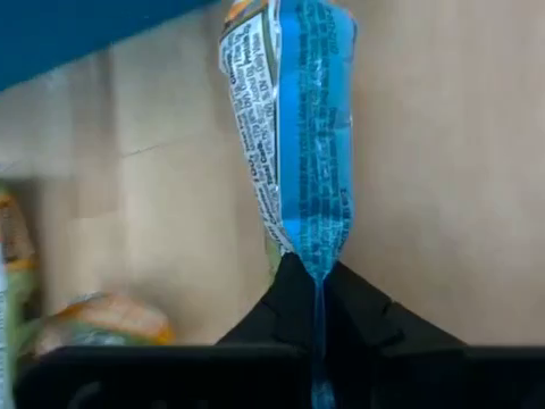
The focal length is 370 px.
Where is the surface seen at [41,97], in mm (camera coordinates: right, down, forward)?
(-106, -49, 169)

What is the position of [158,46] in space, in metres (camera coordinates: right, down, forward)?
(-0.047, -0.065, 0.150)

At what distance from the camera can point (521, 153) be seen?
10.4 cm

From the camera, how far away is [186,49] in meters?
0.15

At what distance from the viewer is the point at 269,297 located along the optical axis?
0.251ft

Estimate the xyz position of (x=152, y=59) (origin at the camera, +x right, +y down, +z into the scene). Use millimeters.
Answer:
(-49, -59, 151)

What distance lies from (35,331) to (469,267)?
0.16 meters

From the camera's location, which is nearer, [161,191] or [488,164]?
[488,164]

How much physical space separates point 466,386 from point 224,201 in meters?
0.11

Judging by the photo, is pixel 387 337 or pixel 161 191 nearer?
pixel 387 337

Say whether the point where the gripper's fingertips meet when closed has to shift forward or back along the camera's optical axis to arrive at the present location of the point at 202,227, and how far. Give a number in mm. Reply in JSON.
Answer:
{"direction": "forward", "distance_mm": 26}

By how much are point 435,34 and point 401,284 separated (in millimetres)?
79

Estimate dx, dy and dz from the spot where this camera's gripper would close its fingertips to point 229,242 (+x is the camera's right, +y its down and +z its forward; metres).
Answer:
(-0.027, -0.005, 0.022)

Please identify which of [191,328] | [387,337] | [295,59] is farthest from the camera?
[191,328]

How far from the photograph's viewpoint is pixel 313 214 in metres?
0.09

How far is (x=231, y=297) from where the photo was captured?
5.07 inches

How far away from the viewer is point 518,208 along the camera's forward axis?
10.3cm

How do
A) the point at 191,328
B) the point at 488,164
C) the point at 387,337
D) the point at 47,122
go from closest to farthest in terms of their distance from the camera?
the point at 387,337, the point at 488,164, the point at 191,328, the point at 47,122

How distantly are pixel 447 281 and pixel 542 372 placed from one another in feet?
0.25

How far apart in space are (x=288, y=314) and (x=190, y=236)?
0.251 ft

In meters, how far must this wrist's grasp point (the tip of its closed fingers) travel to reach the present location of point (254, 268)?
0.03

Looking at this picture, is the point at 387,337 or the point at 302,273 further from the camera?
the point at 302,273

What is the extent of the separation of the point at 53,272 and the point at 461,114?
167mm

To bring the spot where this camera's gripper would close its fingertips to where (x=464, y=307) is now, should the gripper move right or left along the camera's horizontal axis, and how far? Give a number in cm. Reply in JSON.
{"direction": "right", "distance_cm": 4.4}

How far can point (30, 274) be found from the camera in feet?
0.51

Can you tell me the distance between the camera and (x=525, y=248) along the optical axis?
0.10 metres

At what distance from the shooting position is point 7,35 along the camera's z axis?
0.14 meters
